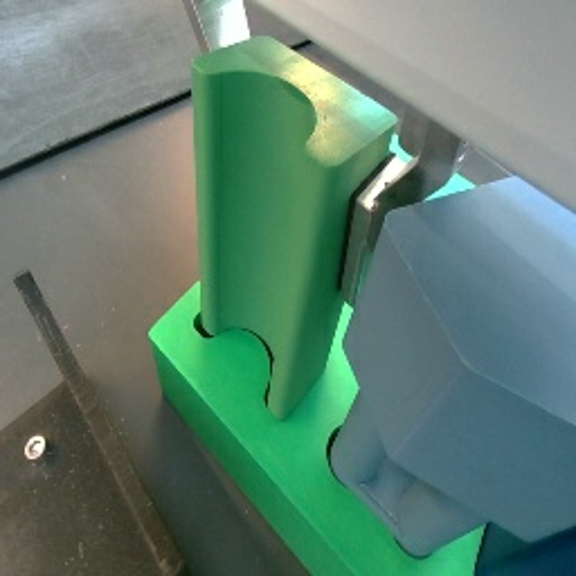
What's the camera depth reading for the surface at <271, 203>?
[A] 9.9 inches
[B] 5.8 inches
B
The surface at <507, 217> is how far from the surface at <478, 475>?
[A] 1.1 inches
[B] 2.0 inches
B
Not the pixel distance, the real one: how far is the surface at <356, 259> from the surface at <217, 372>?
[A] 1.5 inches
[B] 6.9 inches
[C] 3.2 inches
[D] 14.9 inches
C
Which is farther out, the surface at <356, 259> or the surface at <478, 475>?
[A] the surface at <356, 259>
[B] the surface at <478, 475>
A
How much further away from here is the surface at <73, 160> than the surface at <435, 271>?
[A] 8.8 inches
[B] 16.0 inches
A
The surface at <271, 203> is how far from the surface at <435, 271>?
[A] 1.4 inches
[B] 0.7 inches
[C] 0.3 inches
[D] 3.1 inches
D
